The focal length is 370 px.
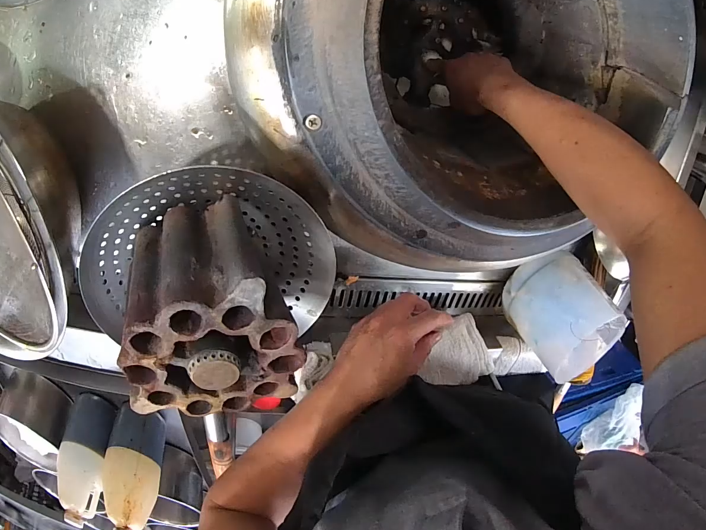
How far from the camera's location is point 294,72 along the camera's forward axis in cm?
22.7

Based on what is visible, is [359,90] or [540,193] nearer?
[359,90]

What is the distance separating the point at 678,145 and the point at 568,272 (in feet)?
1.053

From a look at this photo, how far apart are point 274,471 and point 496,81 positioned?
455 mm

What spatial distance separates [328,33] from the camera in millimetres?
204

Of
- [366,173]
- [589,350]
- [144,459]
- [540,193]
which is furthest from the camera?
[589,350]

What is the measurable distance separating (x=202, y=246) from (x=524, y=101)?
0.311 metres

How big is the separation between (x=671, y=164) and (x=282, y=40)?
24.12 inches

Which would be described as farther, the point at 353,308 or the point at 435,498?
the point at 353,308

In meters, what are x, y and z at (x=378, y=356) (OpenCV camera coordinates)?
(0.023, 0.088, 0.341)

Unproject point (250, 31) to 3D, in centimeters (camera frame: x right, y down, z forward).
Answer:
(-8.0, -16.5, 21.6)

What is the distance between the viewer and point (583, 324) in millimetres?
404

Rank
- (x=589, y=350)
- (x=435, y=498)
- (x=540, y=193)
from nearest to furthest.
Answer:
1. (x=435, y=498)
2. (x=540, y=193)
3. (x=589, y=350)

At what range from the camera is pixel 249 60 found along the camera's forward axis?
233 mm

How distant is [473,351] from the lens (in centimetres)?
47.4

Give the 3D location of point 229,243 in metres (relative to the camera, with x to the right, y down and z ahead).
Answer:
(-0.092, -0.015, 0.259)

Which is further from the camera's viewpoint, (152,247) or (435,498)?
(152,247)

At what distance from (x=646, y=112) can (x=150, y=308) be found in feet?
1.648

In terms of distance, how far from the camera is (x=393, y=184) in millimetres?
279

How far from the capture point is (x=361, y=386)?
0.334 metres

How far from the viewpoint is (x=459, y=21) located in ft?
1.577

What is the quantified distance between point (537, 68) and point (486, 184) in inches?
11.09

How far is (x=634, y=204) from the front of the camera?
0.693ft
